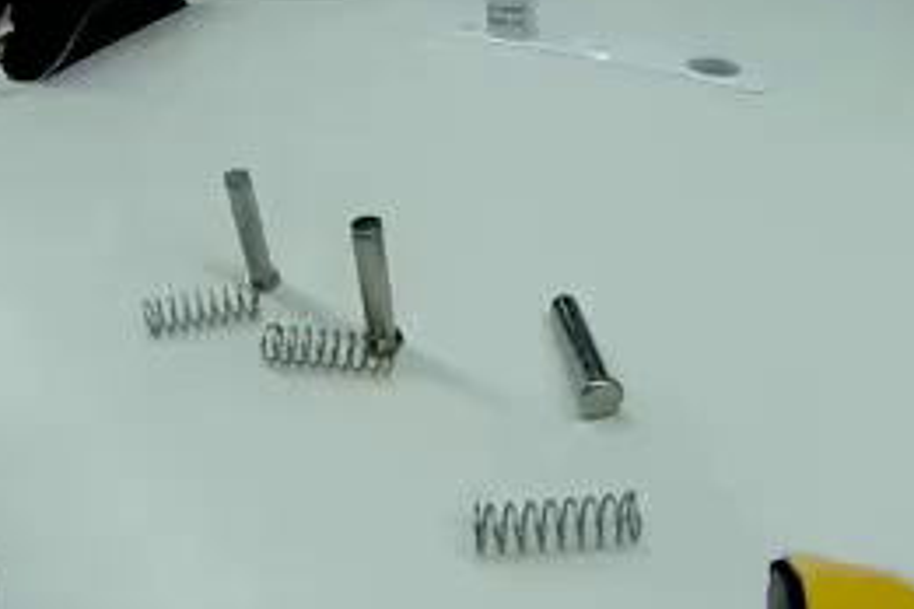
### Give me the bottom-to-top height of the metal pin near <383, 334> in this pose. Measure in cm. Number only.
5.5

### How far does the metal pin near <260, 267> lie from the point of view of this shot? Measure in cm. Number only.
33.2

